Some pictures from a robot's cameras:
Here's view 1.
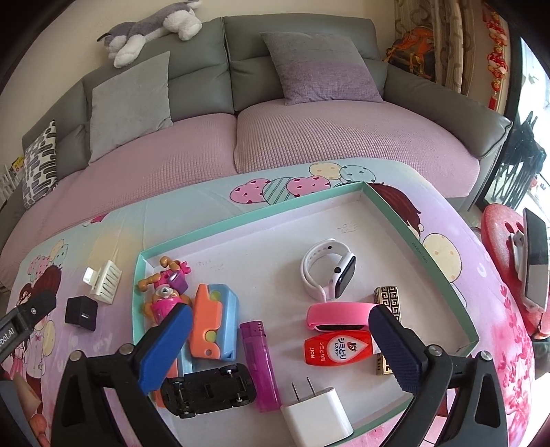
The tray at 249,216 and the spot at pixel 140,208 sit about 23 centimetres from each other.
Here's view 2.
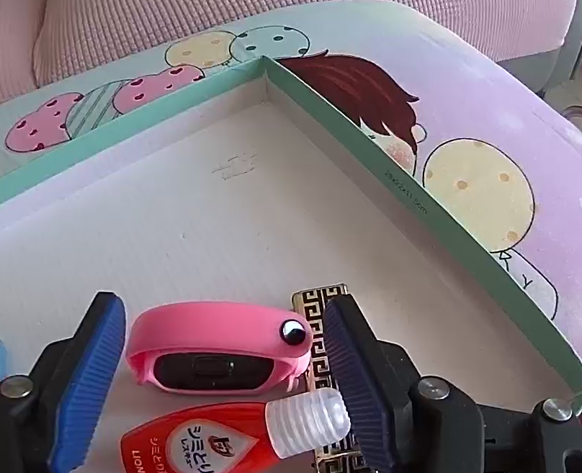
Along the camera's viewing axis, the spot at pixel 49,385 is 8 centimetres out.
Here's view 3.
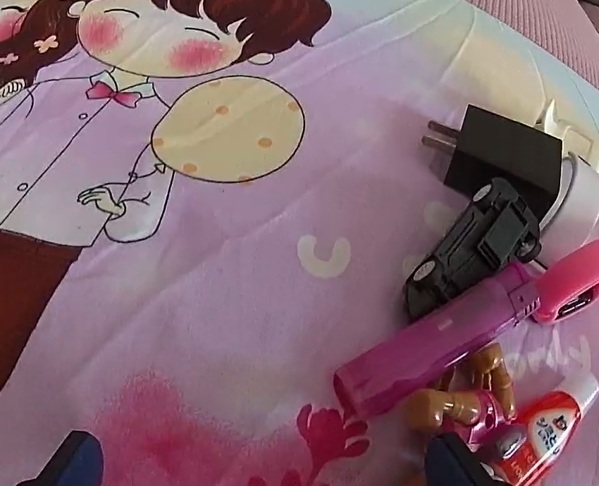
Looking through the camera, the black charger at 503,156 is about 18 centimetres away.
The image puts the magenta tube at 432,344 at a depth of 13 centimetres.
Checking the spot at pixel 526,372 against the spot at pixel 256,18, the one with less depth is the spot at pixel 526,372.
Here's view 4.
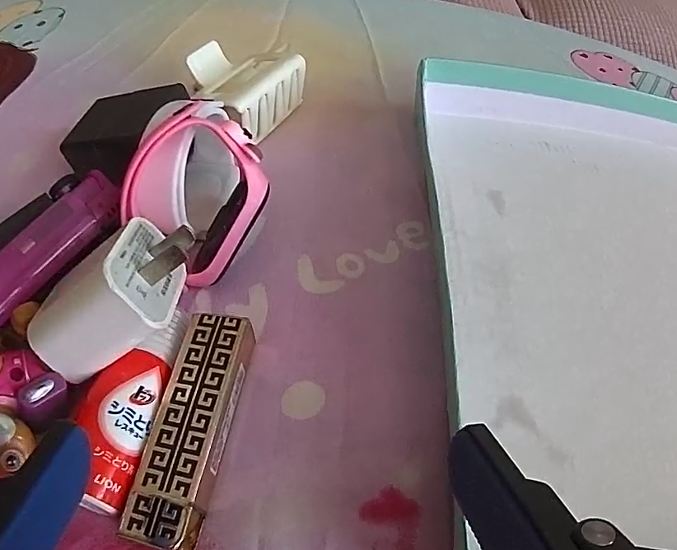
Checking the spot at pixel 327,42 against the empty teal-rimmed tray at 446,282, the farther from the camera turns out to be the spot at pixel 327,42.
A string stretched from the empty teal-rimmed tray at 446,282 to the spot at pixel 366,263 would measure 4 centimetres.
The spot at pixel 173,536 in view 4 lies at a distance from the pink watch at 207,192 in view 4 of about 14 centimetres.
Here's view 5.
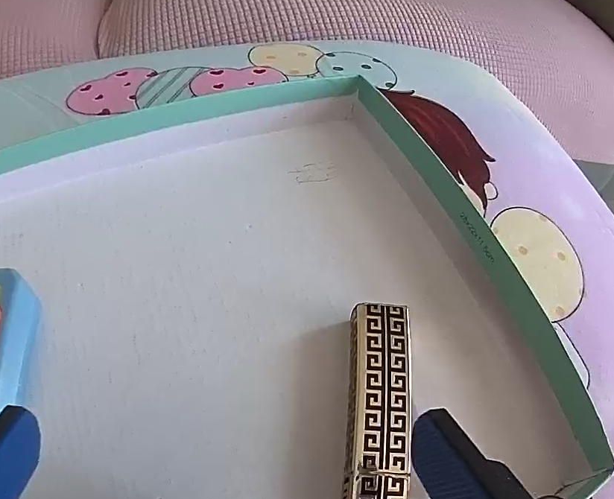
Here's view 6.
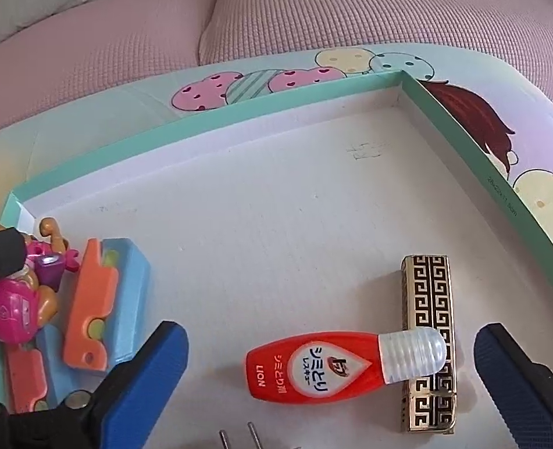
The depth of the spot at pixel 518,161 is 19 centimetres.
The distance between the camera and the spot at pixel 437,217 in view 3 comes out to 18 centimetres.
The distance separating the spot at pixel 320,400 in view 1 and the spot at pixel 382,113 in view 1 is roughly 74 centimetres.
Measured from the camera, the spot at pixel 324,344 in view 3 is 14 centimetres away.
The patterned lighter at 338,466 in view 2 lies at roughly 13 centimetres from the camera.
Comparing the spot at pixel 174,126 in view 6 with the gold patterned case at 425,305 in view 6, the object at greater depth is the spot at pixel 174,126 in view 6.
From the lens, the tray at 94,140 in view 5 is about 20 centimetres away.
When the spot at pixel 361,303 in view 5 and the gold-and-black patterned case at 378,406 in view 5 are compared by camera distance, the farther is the spot at pixel 361,303 in view 5.
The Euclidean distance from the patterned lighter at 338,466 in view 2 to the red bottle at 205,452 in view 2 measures 4 centimetres.
